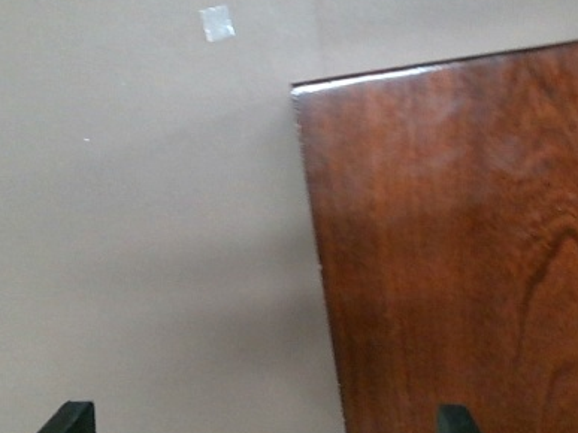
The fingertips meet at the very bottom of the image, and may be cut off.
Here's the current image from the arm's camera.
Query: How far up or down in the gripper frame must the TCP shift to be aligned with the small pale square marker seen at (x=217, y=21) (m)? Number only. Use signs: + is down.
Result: -0.194
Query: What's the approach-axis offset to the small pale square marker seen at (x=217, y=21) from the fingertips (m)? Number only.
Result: 0.393
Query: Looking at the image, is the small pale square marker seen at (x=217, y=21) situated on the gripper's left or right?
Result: left
